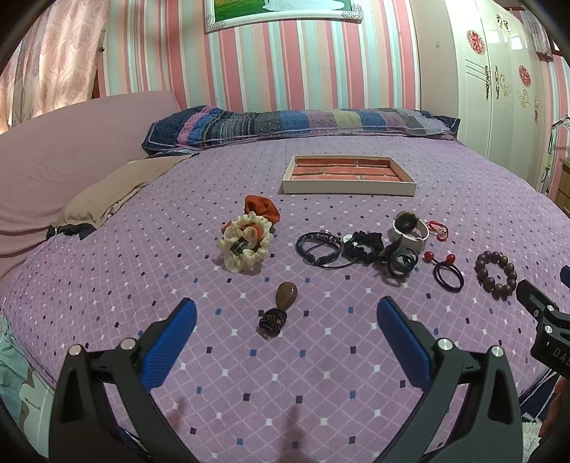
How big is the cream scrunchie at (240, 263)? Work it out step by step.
Physical span ≈ 9.2 cm
Edges: (226, 268), (264, 217)
Span in pixels = √((264 − 226)² + (268 − 217)²) = 64 px
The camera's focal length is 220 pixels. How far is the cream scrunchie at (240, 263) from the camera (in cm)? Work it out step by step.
Depth = focal length × physical span ÷ span in pixels = 220 × 9.2 ÷ 64 = 31.6 cm
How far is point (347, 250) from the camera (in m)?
0.31
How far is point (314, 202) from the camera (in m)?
0.48
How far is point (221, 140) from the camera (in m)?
1.22
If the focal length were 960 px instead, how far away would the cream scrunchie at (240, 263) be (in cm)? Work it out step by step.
Depth = focal length × physical span ÷ span in pixels = 960 × 9.2 ÷ 64 = 138.0 cm
